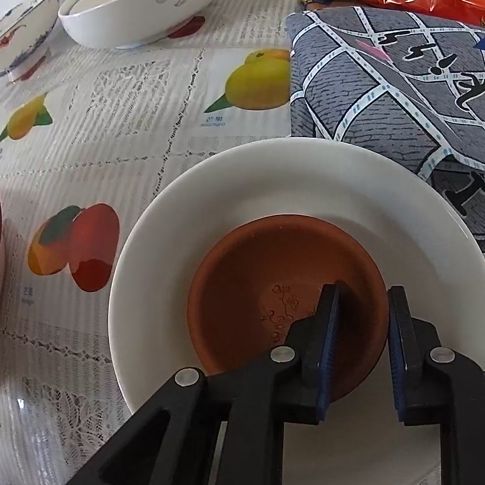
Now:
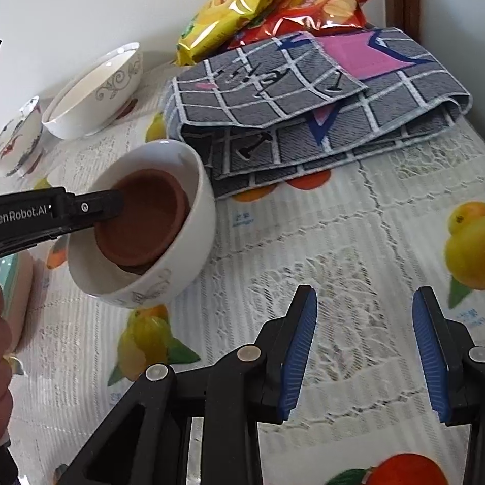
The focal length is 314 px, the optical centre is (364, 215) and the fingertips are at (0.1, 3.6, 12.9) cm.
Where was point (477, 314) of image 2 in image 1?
out of view
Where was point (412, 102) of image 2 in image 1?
out of view
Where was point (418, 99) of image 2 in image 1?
out of view
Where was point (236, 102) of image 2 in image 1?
[444, 109]
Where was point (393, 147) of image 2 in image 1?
out of view
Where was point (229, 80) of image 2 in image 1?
[409, 58]
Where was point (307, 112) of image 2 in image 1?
out of view
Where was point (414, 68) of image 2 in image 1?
out of view
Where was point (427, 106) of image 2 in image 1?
out of view
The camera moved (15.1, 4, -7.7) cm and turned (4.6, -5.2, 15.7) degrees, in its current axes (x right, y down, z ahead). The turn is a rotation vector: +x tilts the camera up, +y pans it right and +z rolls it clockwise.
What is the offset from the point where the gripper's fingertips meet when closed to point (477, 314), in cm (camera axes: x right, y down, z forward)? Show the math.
In image 1: out of view, so can't triangulate
Depth ≈ 17.1 cm
Right of the camera ≈ 6.6 cm
Down from the camera ≈ 5.8 cm
From the fingertips = (right, down, depth) − fingertips = (6.6, 5.8, 17.1) − (0.1, 3.6, 12.9) = (6.5, 2.2, 4.2) cm
Between the fingers? no
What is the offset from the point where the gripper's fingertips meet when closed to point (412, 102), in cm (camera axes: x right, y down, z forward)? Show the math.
In image 1: out of view, so can't triangulate
Depth ≈ 22.0 cm
Right of the camera ≈ 3.5 cm
Down from the camera ≈ -8.4 cm
From the fingertips = (right, down, depth) − fingertips = (3.5, -8.4, 22.0) − (0.1, 3.6, 12.9) = (3.4, -12.0, 9.1) cm
Between the fingers? no
